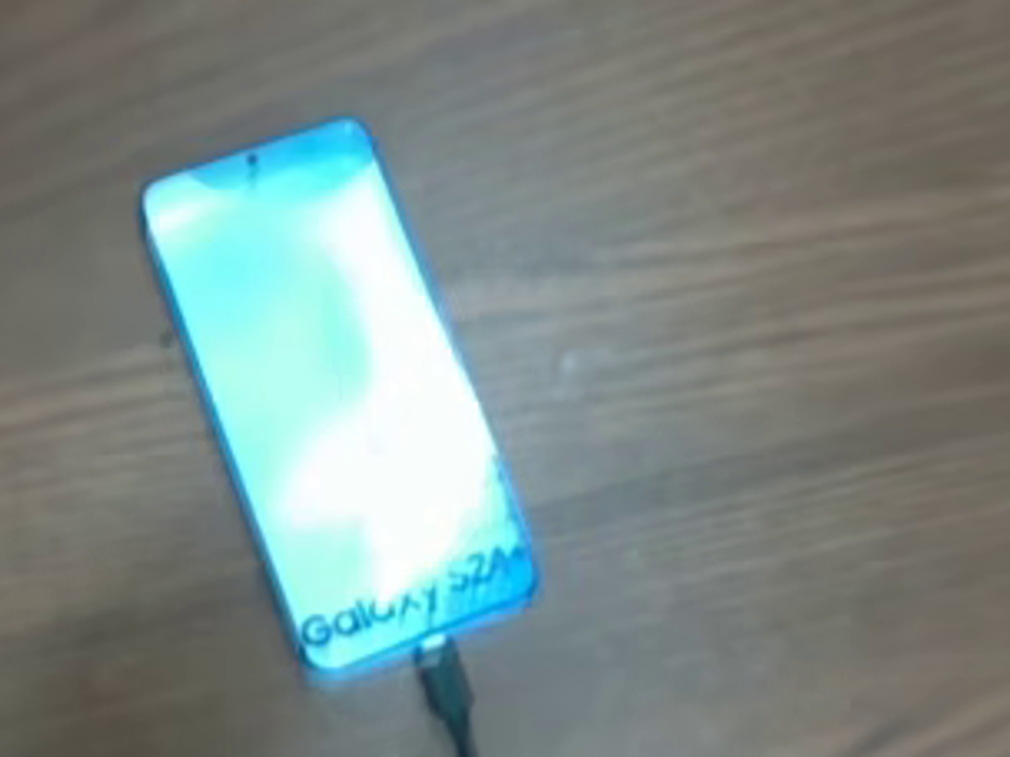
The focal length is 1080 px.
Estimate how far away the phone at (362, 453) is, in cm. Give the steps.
True span ~ 15.5 cm
Edge pixels: (250, 149), (429, 635)
Apparent span = sqrt((429 - 250)**2 + (635 - 149)**2) = 518 px
Depth = focal length * true span / apparent span = 1080 * 15.5 / 518 = 32.3 cm
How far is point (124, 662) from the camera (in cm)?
31.4
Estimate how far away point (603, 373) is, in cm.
33.8
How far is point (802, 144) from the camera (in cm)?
35.4
